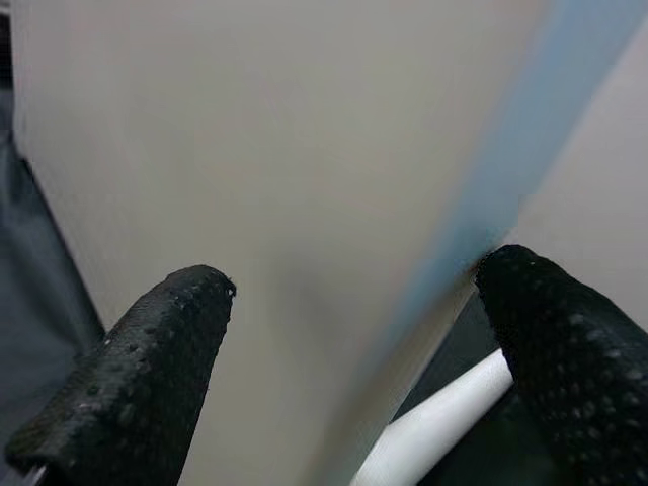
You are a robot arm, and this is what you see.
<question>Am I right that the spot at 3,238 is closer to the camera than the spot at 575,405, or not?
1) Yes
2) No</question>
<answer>2</answer>
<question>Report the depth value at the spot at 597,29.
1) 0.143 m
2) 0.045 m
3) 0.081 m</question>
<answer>3</answer>
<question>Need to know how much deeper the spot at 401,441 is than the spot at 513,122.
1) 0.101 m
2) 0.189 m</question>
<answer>2</answer>
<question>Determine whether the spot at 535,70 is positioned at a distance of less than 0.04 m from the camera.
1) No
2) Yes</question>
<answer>1</answer>
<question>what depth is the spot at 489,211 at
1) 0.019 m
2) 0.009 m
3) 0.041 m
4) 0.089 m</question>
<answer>4</answer>
